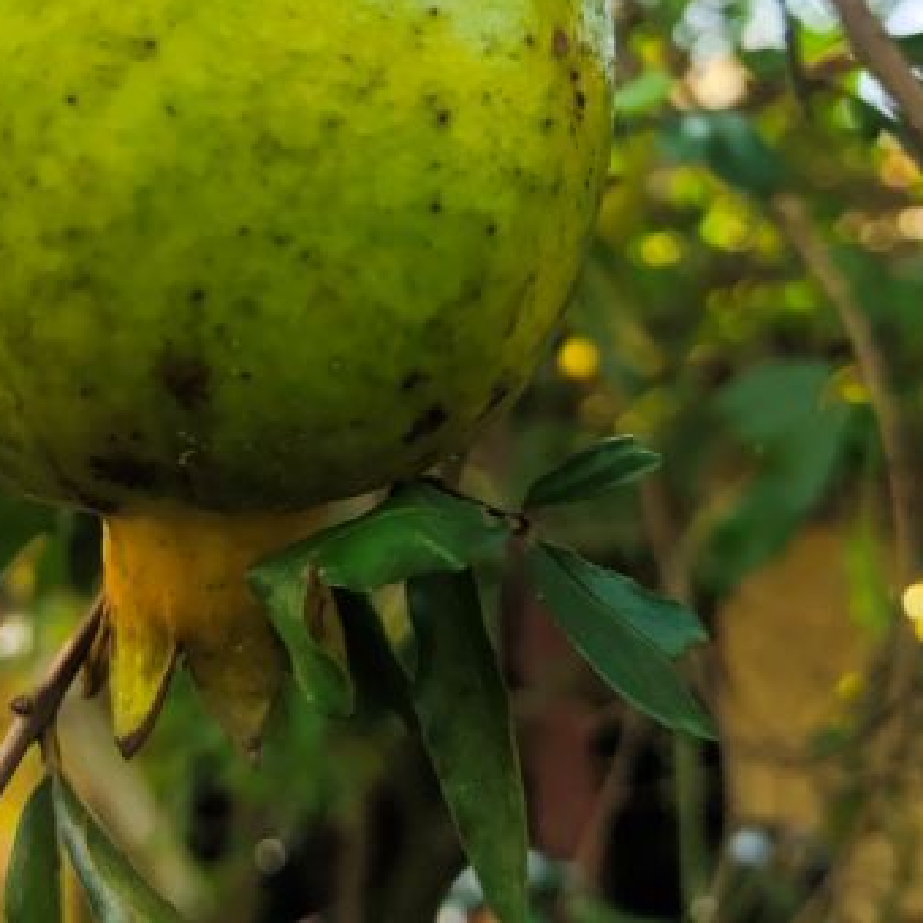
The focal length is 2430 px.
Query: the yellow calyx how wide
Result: 0.017 metres.
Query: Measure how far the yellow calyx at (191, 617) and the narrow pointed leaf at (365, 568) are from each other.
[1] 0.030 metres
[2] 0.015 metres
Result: 1
